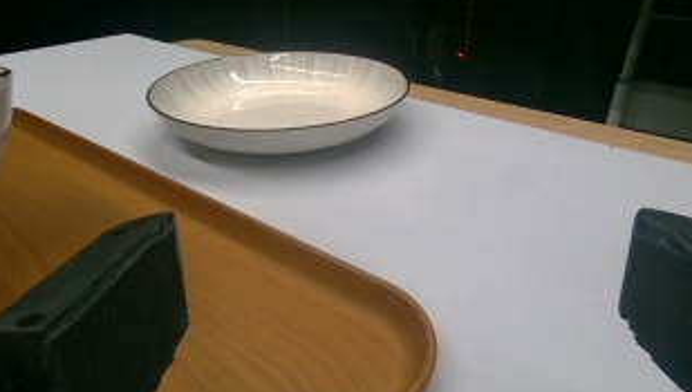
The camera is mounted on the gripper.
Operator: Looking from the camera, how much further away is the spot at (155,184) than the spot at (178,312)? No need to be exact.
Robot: Roughly 18 cm farther from the camera.
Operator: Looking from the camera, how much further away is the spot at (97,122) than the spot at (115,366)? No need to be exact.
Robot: Roughly 30 cm farther from the camera.
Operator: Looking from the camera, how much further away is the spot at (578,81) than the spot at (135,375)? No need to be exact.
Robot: Roughly 123 cm farther from the camera.
